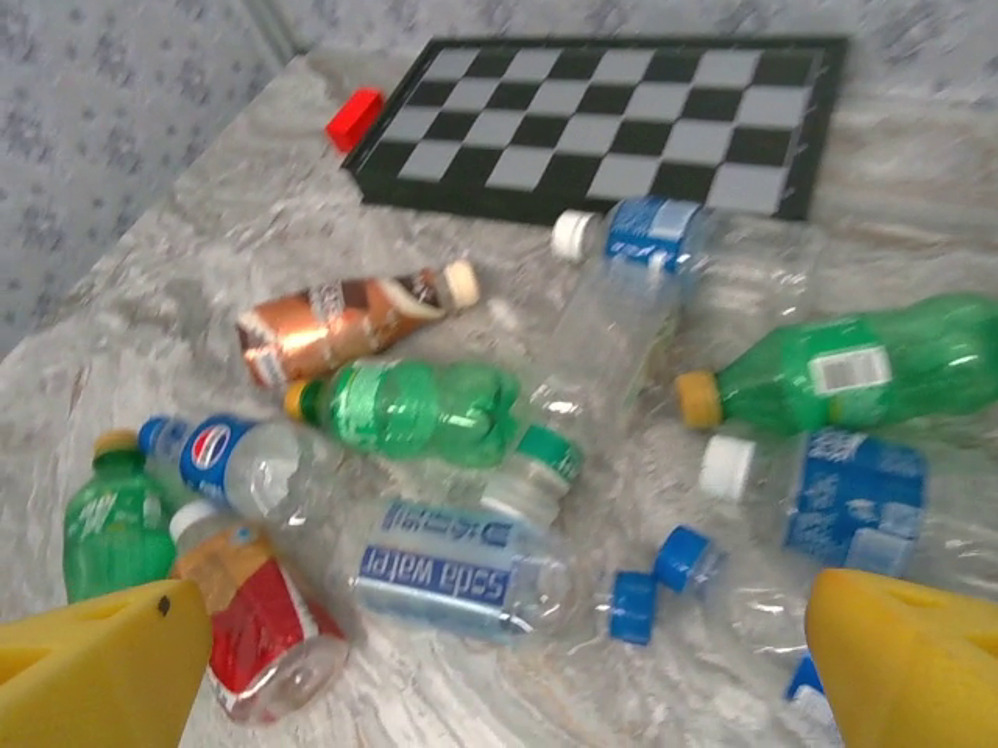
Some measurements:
Query: Does the green bottle @ x=116, y=530 sit sideways between the white bottle cap @ x=729, y=455 and the image's right edge?
Result: no
Query: If the photo were rotated 180 degrees, would the green bottle @ x=116, y=530 be to the left or right of the white bottle cap @ x=729, y=455?
Result: right
